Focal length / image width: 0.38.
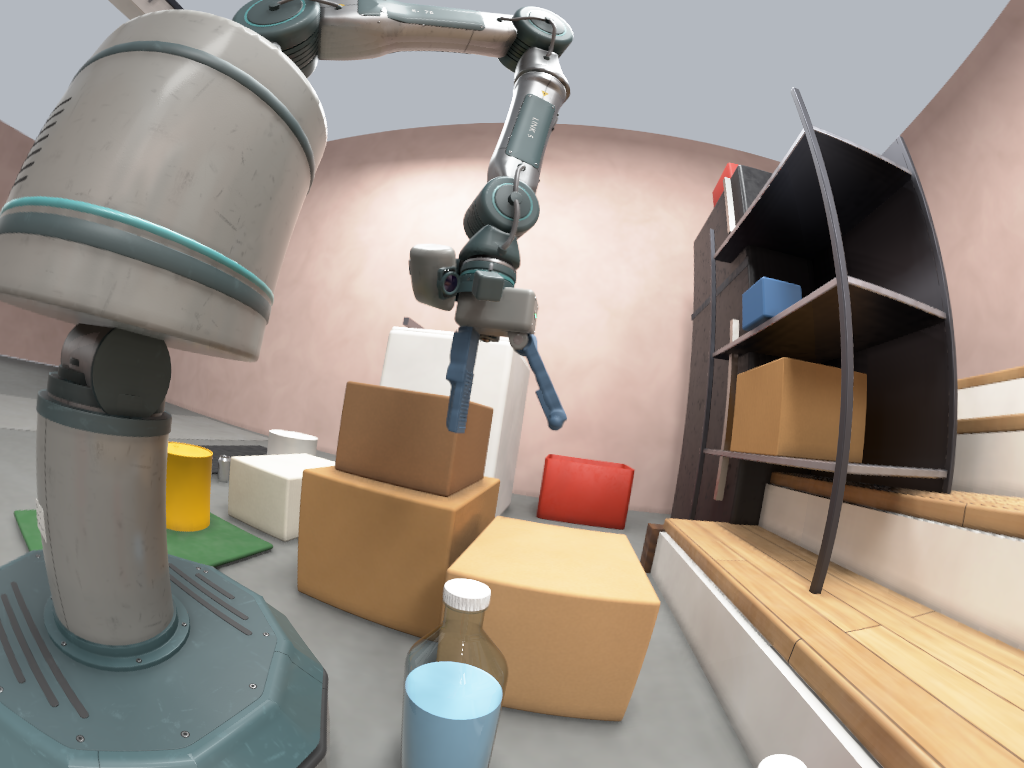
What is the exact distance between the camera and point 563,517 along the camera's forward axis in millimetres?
2006

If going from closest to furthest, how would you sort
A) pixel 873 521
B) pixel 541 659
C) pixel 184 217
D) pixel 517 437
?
1. pixel 184 217
2. pixel 541 659
3. pixel 873 521
4. pixel 517 437

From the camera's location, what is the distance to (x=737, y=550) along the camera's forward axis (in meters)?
0.905

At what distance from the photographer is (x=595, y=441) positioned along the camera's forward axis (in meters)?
2.652

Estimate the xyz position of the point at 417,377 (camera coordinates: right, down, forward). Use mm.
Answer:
(-418, -29, 1676)

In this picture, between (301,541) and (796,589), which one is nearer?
(796,589)

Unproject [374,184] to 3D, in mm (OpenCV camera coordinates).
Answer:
(-1325, -1923, 3230)

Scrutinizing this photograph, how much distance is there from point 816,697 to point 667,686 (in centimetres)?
36.1

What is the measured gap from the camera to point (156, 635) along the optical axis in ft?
0.695

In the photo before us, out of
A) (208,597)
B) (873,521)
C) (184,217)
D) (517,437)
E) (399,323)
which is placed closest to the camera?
(184,217)

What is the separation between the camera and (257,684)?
0.239 metres

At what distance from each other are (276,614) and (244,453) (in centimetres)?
212.6

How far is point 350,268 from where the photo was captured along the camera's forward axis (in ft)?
10.291

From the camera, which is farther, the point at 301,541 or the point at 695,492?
the point at 695,492

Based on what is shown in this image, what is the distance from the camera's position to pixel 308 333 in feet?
10.252

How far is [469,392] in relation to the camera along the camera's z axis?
1.385ft

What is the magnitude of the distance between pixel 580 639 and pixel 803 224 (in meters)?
1.549

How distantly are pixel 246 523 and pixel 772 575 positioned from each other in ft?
5.101

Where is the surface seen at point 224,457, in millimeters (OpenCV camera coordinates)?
(-1318, 337, 1412)

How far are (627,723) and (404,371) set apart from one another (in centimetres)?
154.1

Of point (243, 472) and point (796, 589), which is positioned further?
point (243, 472)

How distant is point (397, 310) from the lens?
300.6 centimetres

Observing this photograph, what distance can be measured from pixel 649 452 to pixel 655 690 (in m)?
2.135
